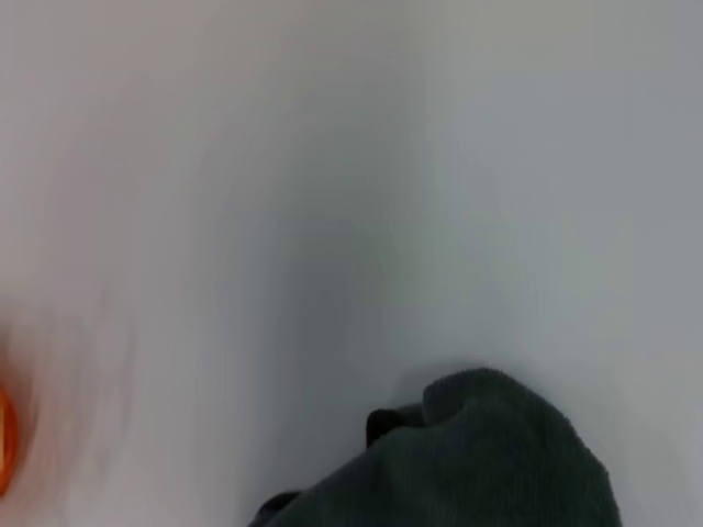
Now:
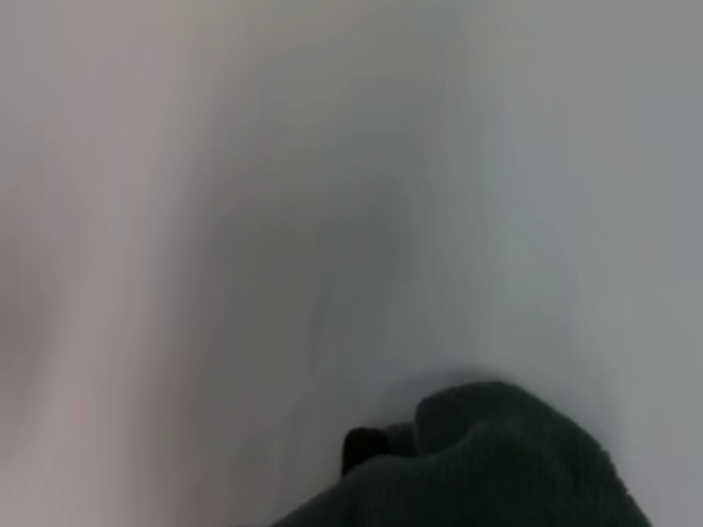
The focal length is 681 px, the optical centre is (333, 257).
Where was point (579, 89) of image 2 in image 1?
[526, 135]
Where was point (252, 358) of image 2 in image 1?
[293, 368]
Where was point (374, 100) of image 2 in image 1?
[368, 160]
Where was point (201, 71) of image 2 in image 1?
[233, 152]
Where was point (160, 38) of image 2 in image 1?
[200, 130]
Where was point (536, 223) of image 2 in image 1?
[503, 243]
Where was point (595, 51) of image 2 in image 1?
[537, 104]
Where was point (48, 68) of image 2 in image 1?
[117, 161]
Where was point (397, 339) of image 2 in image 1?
[404, 344]
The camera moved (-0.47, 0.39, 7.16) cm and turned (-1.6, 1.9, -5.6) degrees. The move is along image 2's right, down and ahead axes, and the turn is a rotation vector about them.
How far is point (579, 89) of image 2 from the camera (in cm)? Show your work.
Match in image 1: (526, 135)
Lens distortion: small
Corrected for the turn = (526, 135) rotated by (1.6, -1.9, 5.6) degrees = (515, 135)
Disparity in x = 515 − 579 = -64 px
Pixels from centre = 515 − 333 = 182 px
Depth = (focal length × move right − pixels from centre × move ahead) / disparity = (681 × (-0.47) − 182 × 7.16) / (-64) = (-320.07 − 1303.12) / (-64) = -1623.19 / (-64) = 25.4 cm
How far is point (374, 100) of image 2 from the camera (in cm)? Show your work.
Match in image 1: (368, 160)
Lens distortion: small
Corrected for the turn = (368, 160) rotated by (1.6, -1.9, 5.6) degrees = (356, 143)
Disparity in y = 143 − 100 = 43 px
Pixels from centre = 143 − 257 = -114 px
Depth = (focal length × move down − pixels from centre × move ahead) / disparity = (681 × 0.39 − (-114) × 7.16) / 43 = (265.59 − (-816.24)) / 43 = 1081.83 / 43 = 25.2 cm
